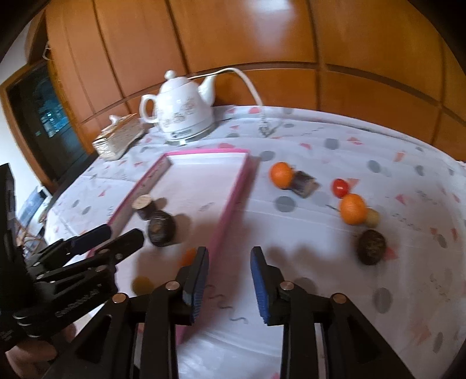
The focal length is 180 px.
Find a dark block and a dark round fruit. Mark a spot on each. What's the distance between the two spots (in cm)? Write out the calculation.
Dark block: pixel (304, 182), depth ≈ 22.1 cm
Dark round fruit: pixel (371, 246), depth ≈ 15.0 cm
Offset across the image ≈ 9.8 cm
Depth offset = 22.1 − 15.0 = 7.1 cm
Distance = √(offset across the image² + depth offset²) = √(9.8² + 7.1²) = 12.1 cm
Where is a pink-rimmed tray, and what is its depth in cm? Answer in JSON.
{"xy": [233, 201], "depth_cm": 23.6}
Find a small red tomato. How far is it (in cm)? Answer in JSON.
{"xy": [340, 187], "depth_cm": 22.0}
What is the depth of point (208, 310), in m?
0.161
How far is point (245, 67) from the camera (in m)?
0.373
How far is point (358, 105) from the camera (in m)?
0.313
